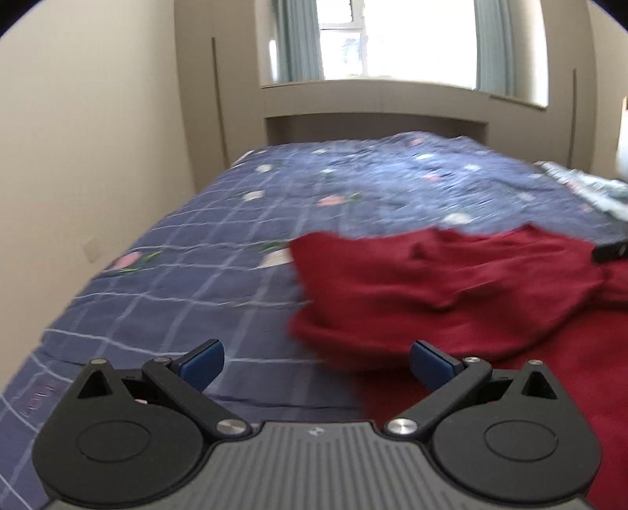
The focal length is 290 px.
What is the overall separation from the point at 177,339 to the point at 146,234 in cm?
30.0

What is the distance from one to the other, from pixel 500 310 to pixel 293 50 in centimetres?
212.1

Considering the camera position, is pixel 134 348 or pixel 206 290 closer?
pixel 134 348

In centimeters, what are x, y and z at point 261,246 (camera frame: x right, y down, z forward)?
(-7.2, -3.3, 37.1)

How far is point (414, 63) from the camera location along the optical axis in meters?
1.678

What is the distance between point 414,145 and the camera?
958 mm

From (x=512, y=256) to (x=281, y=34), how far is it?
6.929 feet

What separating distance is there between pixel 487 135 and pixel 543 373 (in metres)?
1.857

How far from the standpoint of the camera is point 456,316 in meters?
0.213

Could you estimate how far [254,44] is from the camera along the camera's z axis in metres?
1.263

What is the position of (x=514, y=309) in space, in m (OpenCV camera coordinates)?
(0.164, 0.031, 0.202)

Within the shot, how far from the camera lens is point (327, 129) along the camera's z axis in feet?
5.521

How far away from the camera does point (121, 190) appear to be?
3.628 feet

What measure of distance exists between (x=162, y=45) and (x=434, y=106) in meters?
1.641

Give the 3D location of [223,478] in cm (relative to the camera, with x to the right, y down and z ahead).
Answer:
(-1.8, 3.9, 4.3)

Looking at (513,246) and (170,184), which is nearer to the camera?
(513,246)

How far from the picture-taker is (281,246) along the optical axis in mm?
368

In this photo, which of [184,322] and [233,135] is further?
[233,135]

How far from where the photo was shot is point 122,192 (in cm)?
111.5

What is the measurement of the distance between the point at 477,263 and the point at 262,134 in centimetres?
160.3

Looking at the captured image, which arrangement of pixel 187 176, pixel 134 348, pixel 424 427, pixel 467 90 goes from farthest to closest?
pixel 187 176 → pixel 467 90 → pixel 134 348 → pixel 424 427

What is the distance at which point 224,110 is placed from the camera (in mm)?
1501

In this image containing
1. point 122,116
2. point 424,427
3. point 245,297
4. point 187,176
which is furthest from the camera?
point 187,176
